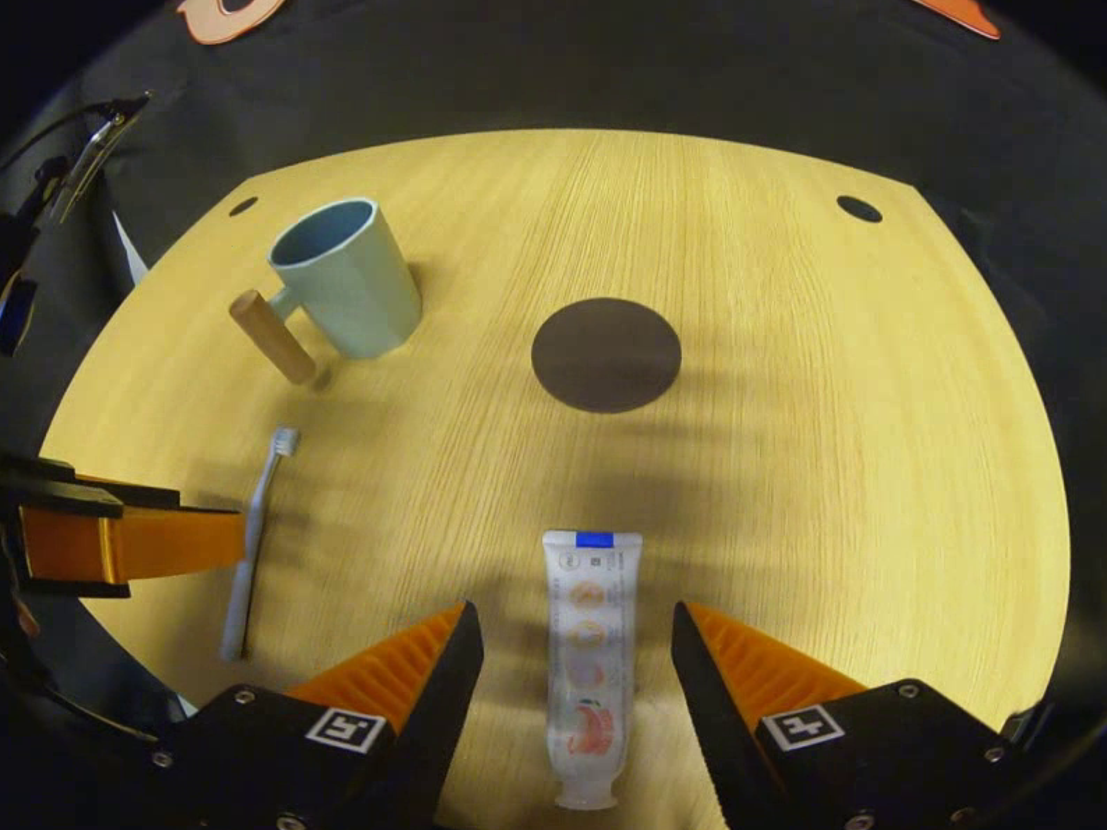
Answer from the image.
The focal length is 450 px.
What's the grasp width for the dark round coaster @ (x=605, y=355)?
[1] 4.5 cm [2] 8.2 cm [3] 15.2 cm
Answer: 2
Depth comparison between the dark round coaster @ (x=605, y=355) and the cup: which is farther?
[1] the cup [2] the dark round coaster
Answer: 2
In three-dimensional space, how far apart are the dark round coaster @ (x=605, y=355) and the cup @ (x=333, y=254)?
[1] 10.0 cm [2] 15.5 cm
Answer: 2
